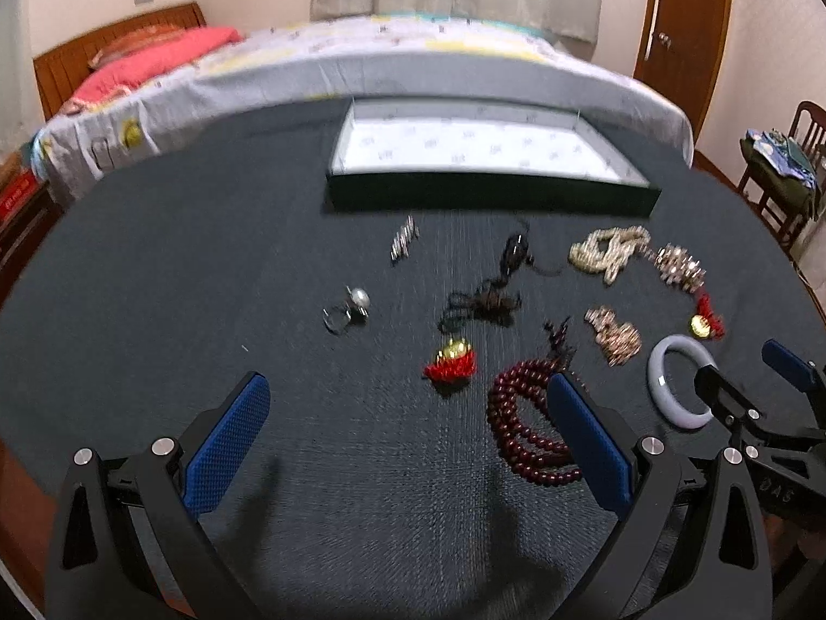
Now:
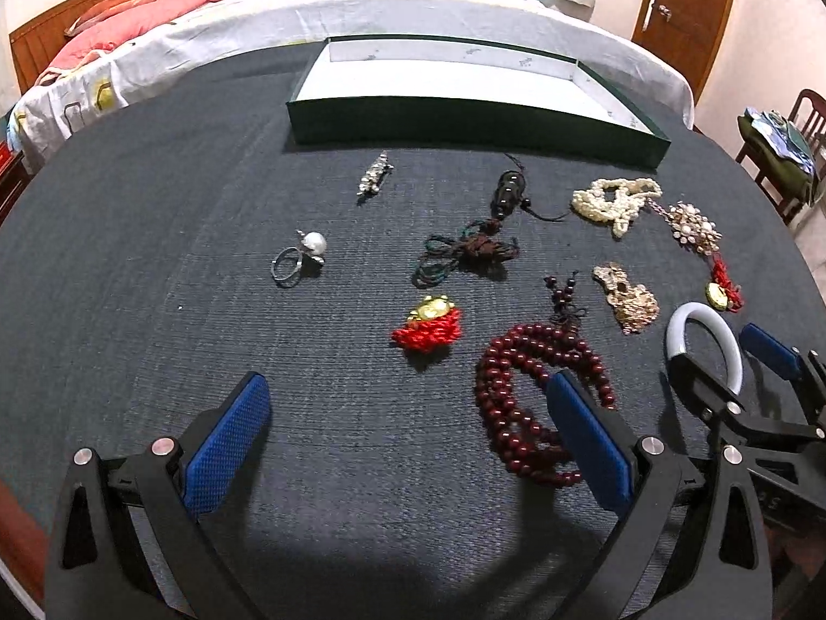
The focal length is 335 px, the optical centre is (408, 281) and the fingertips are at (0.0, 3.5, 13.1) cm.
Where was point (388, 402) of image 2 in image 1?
[421, 421]
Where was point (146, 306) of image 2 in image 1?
[213, 346]
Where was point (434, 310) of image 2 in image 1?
[456, 350]
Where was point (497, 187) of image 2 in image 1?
[505, 248]
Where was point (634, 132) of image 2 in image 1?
[626, 187]
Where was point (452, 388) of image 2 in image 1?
[470, 410]
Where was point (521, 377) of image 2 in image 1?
[524, 401]
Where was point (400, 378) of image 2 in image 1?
[430, 403]
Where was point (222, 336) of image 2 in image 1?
[285, 372]
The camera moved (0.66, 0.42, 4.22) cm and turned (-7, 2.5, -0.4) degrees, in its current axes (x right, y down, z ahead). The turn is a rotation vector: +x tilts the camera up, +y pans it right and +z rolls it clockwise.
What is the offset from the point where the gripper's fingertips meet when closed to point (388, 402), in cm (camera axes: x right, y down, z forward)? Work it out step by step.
Same point in image 1: (421, 421)
Lens distortion: too large to triangulate
Depth by eye ≈ 12.0 cm
Right of the camera ≈ -0.8 cm
Down from the camera ≈ 4.6 cm
From the fingertips = (right, down, depth) - fingertips = (-0.8, 4.6, 12.0) - (0.0, 3.5, 13.1) = (-0.8, 1.1, -1.1) cm
Between the fingers? yes
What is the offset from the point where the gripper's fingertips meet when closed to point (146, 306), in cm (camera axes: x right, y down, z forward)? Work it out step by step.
Same point in image 1: (213, 346)
Lens distortion: too large to triangulate
Depth by eye ≈ 13.4 cm
Right of the camera ≈ -13.7 cm
Down from the camera ≈ 1.3 cm
From the fingertips = (right, down, depth) - fingertips = (-13.7, 1.3, 13.4) - (0.0, 3.5, 13.1) = (-13.7, -2.2, 0.3) cm
Between the fingers? no
